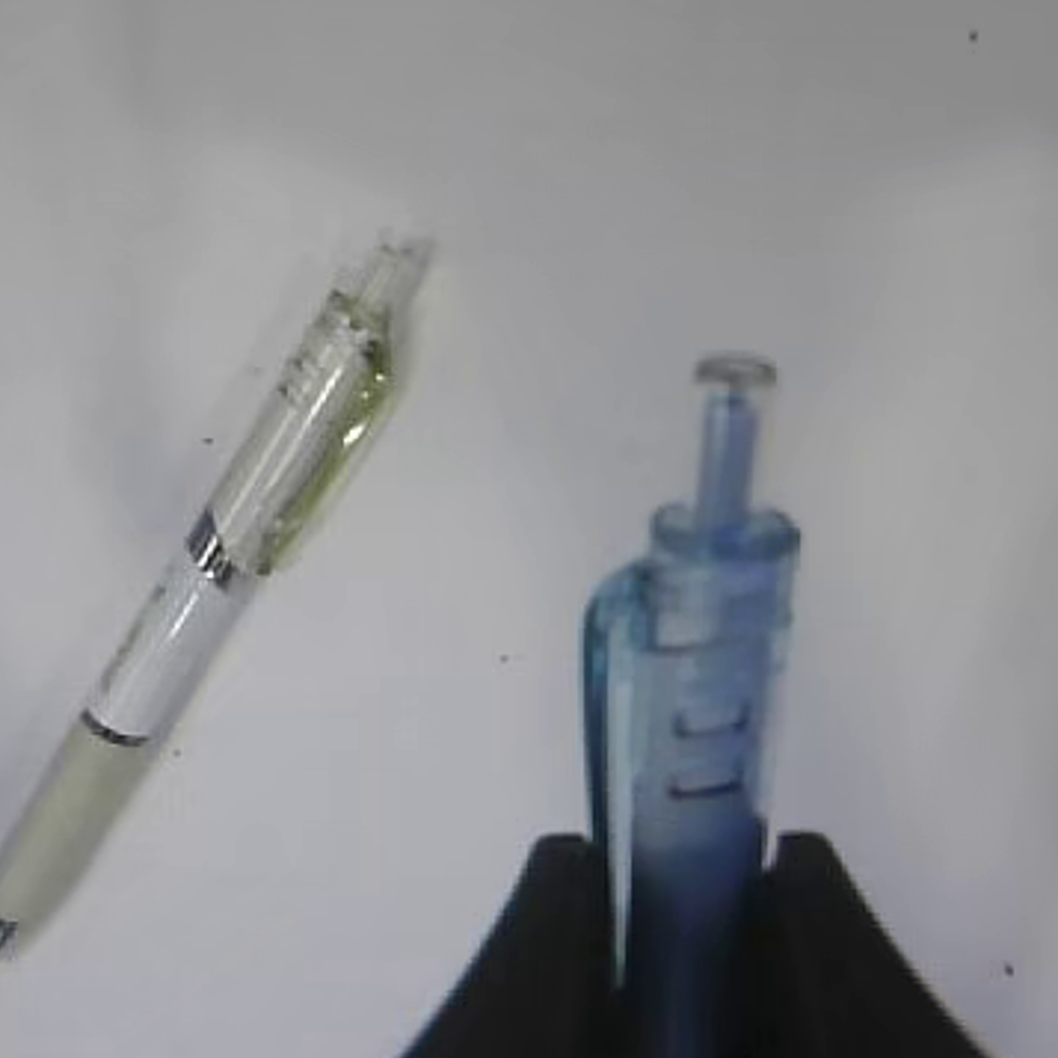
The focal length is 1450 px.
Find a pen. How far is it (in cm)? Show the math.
Location: (336, 392)
Opposite edges: (1, 954), (422, 245)
Apparent span = √((422 - 1)² + (954 - 245)²) = 825 px
Real span ≈ 14.9 cm
Depth = focal length × real span / apparent span = 1450 × 14.9 / 825 = 26.2 cm
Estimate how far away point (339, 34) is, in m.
0.24
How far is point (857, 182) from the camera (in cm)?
24.2
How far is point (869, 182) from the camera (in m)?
0.24
